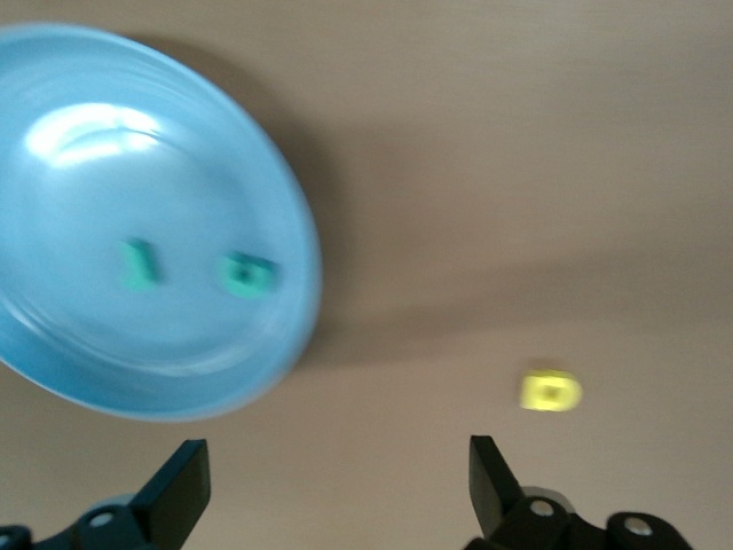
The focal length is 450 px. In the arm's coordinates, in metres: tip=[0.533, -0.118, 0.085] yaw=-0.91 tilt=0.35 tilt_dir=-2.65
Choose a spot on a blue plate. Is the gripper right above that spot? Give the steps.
Blue plate: at (162, 266)
Spot straight below the gripper: (361, 321)
Offset right in the image ~ -0.106 m
Offset up in the image ~ 0.035 m
Image right, in the arm's axes = (cos(yaw), sin(yaw)) = (cos(-0.91), sin(-0.91)) = (0.614, -0.790)
Image up, in the arm's axes = (-sin(yaw), cos(yaw)) = (0.790, 0.614)
Move = offset right * image right + offset up * image up = -0.106 * (0.614, -0.790) + 0.035 * (0.790, 0.614) = (-0.037, 0.105) m
Goal = tip + move = (0.533, -0.118) + (-0.037, 0.105) = (0.496, -0.013) m
Length of the move = sqrt((-0.037)**2 + 0.105**2) = 0.111 m
Lined up (within 0.02 m)? 0.111 >= 0.02, so no
